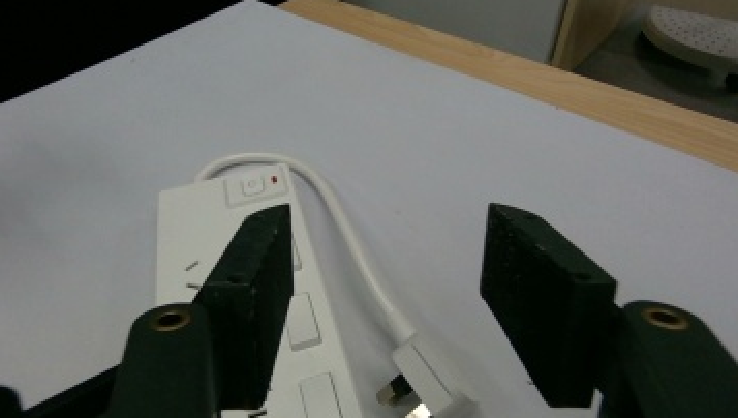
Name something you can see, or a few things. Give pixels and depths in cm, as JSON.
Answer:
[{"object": "plug", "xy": [424, 390], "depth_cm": 18.0}]

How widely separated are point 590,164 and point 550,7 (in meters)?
1.22

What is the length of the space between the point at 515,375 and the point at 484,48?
0.37 m

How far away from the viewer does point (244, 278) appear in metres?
0.07

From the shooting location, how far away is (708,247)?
266 mm

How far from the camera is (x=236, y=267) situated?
0.08m

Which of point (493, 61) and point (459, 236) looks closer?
point (459, 236)

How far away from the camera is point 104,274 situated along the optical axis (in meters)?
0.26

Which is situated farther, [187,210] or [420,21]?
[420,21]

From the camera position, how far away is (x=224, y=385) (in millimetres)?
74

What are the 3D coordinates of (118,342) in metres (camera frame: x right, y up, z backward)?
(-0.133, -0.071, -0.231)

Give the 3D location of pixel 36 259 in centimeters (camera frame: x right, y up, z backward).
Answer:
(-21.0, -3.2, -27.2)

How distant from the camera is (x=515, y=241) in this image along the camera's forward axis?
92mm

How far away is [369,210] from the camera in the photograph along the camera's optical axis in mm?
294

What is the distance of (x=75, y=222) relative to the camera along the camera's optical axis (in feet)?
0.96

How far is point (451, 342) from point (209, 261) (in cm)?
13.3

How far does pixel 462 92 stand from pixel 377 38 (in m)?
0.17

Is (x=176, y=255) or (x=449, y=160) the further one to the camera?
(x=449, y=160)
